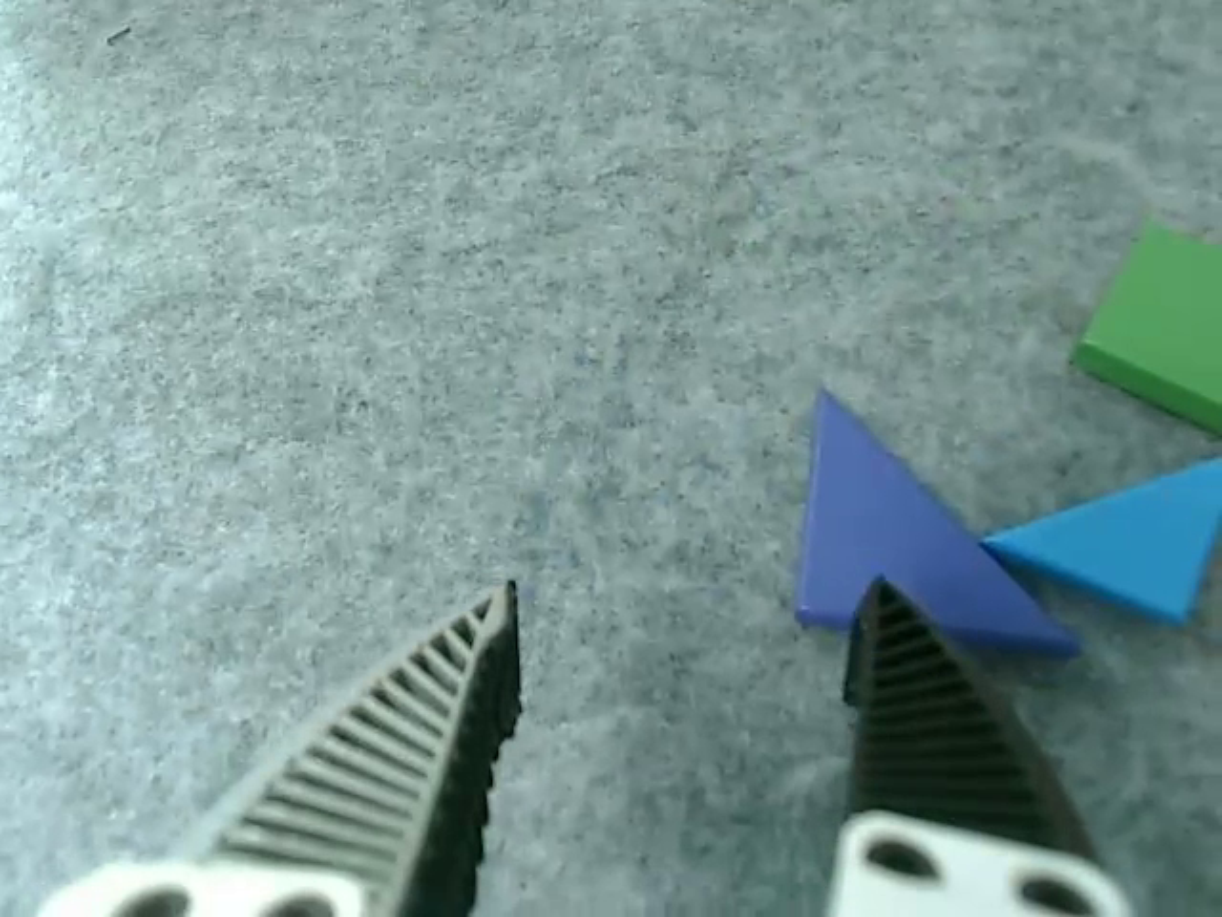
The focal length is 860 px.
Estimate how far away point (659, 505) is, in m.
0.161
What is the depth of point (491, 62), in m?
0.213
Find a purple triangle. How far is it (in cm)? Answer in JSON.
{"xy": [869, 526], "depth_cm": 14.4}
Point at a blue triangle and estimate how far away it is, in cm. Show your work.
Position in the image: (1127, 545)
Edge pixels: (1101, 496), (1140, 612)
Size in the image = sqrt((1140 - 1101)**2 + (612 - 496)**2) = 122 px
True size ~ 1.9 cm
Depth = focal length * true size / size in the image = 860 * 1.9 / 122 = 13.4 cm
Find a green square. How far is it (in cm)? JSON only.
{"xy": [1165, 325], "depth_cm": 14.9}
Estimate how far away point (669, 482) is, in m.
0.163
